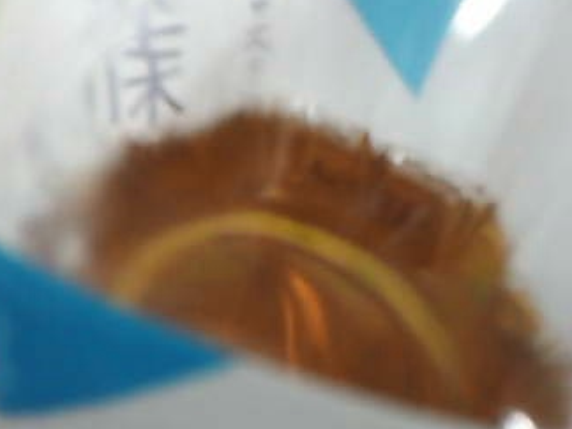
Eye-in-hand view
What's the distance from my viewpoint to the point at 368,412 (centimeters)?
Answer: It's roughly 13.1 centimeters from the lens.
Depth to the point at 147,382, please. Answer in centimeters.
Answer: Estimated at 17.8 centimeters.
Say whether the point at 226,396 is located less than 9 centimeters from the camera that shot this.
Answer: nope
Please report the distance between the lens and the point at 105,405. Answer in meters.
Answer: I'd estimate 0.120 meters.
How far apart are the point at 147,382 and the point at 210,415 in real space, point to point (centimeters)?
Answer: 4.1 centimeters or so.
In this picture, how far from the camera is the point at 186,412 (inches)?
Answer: It's roughly 5.6 inches from the lens.
